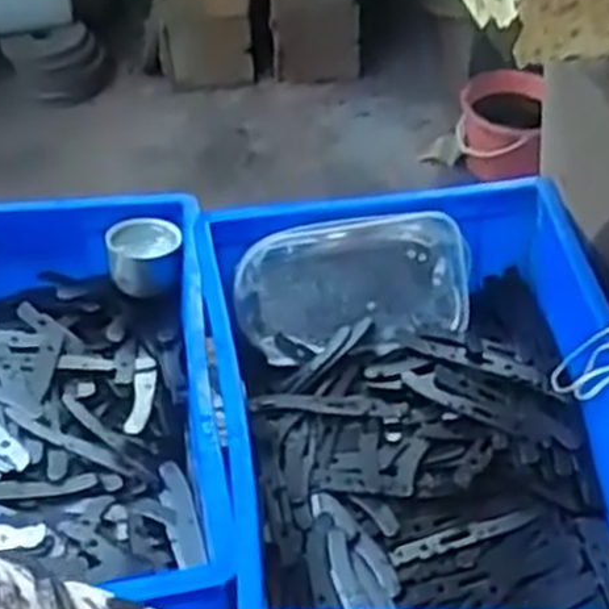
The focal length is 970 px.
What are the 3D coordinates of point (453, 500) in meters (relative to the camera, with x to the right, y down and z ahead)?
(0.112, 0.148, 0.721)

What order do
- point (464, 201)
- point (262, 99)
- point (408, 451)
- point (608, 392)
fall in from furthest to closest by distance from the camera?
point (262, 99) > point (464, 201) > point (408, 451) > point (608, 392)

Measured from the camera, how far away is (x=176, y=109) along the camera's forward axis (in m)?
2.386

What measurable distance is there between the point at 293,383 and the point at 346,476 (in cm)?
9.9

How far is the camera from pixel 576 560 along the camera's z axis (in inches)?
26.95

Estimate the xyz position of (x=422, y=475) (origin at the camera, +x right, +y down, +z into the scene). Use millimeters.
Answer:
(90, 130, 728)

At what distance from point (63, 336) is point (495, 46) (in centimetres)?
161.4

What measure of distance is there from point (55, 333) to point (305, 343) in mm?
203

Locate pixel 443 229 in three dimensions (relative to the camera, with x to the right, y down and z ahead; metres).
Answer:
(0.116, -0.062, 0.807)

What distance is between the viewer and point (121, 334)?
2.654 feet

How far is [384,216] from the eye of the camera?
81.0 centimetres

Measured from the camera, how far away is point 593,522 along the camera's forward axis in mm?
703

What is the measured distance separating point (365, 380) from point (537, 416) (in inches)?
5.46

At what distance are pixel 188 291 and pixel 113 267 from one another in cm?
11.0

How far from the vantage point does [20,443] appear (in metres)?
0.696

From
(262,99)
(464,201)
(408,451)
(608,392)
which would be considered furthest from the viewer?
(262,99)

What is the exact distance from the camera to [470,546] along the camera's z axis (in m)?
0.696

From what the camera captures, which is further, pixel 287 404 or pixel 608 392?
pixel 287 404

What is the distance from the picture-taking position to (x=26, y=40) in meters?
2.199

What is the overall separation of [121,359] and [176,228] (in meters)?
0.125

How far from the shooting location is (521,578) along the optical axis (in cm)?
68.2

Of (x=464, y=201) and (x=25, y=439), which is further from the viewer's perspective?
(x=464, y=201)

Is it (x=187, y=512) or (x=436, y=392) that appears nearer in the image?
(x=187, y=512)
